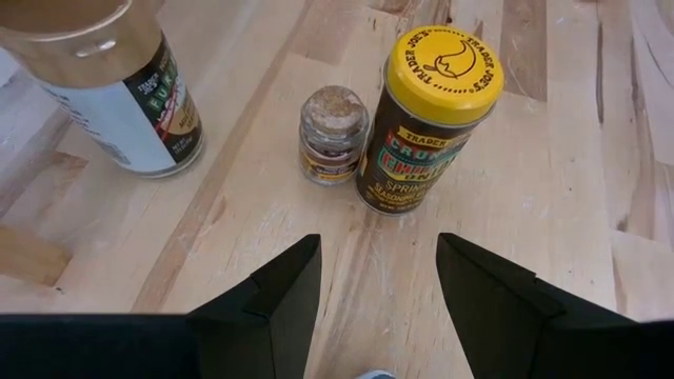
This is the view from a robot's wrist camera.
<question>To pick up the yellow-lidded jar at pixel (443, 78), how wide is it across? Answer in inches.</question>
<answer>1.7 inches</answer>
